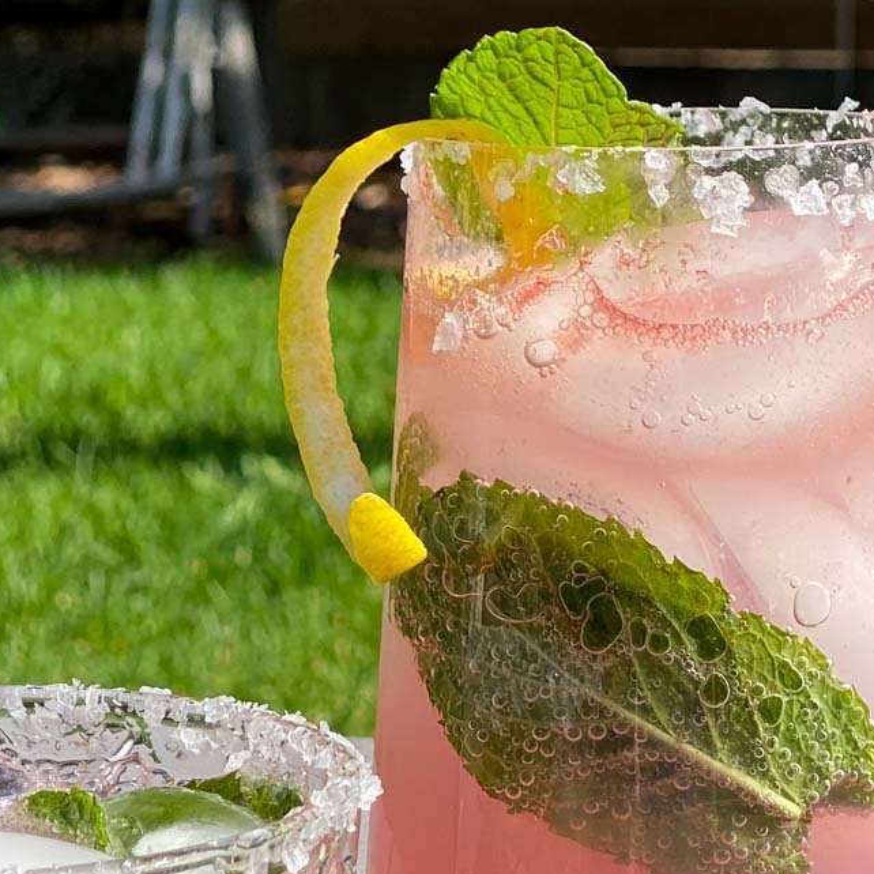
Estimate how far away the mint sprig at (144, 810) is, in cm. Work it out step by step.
Edge pixels: (28, 817), (300, 794)
Real size ≈ 3.1 cm
Size in the image = √((300 − 28)² + (817 − 794)²) = 273 px
Focal length ≈ 4930 px
Distance = focal length × real size ÷ size in the image = 4930 × 3.1 ÷ 273 = 56.0 cm
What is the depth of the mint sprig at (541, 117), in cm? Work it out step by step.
Edge pixels: (433, 117), (674, 119)
Real size ≈ 2.9 cm
Size in the image = √((674 − 433)² + (119 − 117)²) = 241 px
Distance = focal length × real size ÷ size in the image = 4930 × 2.9 ÷ 241 = 59.3 cm
